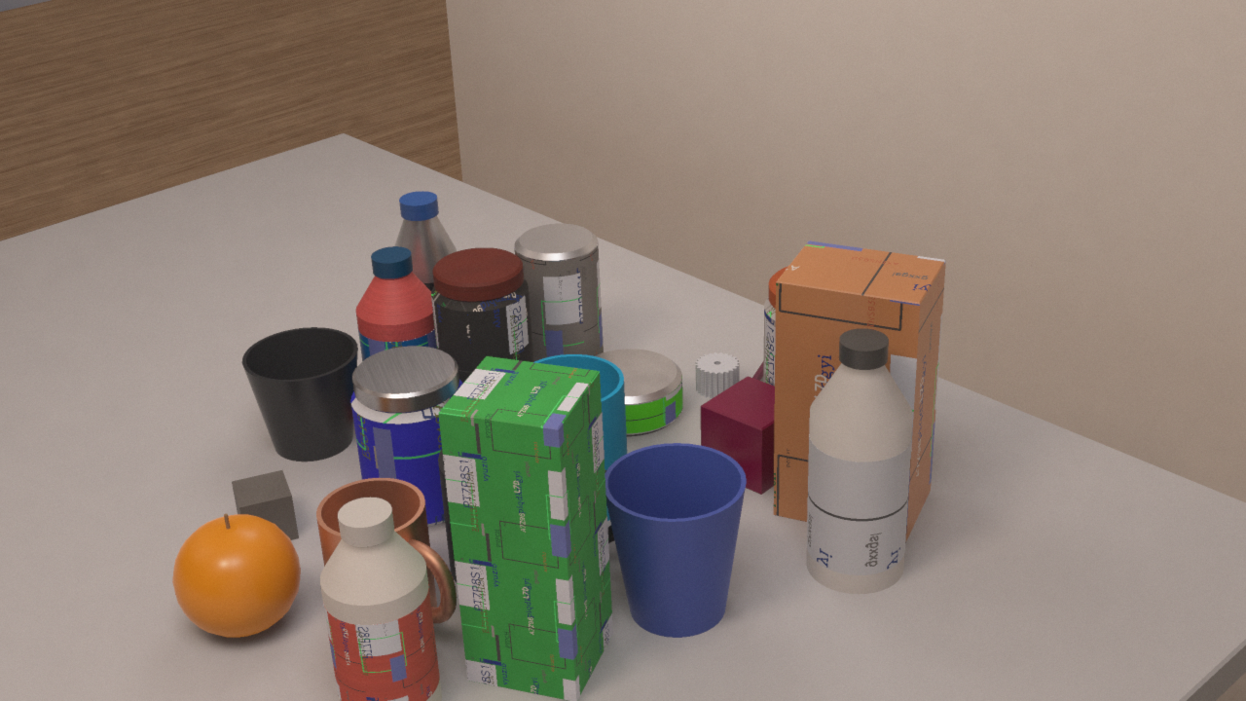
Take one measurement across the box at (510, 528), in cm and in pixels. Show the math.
True size ≈ 9.4 cm
Endpoints: (452, 532), (607, 524)
Apparent size = √((607 − 452)² + (532 − 524)²) = 155 px
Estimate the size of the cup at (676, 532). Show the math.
True size ≈ 12.2 cm
Endpoints: (676, 443), (676, 637)
Apparent size = 637 − 443 = 194 px
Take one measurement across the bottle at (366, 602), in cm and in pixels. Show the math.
True size ≈ 5.9 cm
Endpoints: (324, 608), (429, 595)
Apparent size = √((429 − 324)² + (608 − 595)²) = 106 px
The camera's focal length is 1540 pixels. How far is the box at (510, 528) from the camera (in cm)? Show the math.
Depth = focal length × true size / apparent size = 1540 × 9.4 / 155 = 93.4 cm
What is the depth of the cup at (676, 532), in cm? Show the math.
Depth = focal length × true size / apparent size = 1540 × 12.2 / 194 = 96.8 cm
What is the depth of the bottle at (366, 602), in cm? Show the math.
Depth = focal length × true size / apparent size = 1540 × 5.9 / 106 = 85.7 cm
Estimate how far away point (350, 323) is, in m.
1.365
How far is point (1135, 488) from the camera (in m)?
1.090
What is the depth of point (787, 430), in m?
1.040
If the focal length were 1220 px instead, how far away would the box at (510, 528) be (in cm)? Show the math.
Depth = focal length × true size / apparent size = 1220 × 9.4 / 155 = 74.0 cm
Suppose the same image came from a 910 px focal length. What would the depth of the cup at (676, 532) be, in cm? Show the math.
Depth = focal length × true size / apparent size = 910 × 12.2 / 194 = 57.2 cm
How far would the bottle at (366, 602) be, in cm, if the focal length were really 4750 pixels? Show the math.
Depth = focal length × true size / apparent size = 4750 × 5.9 / 106 = 264.4 cm
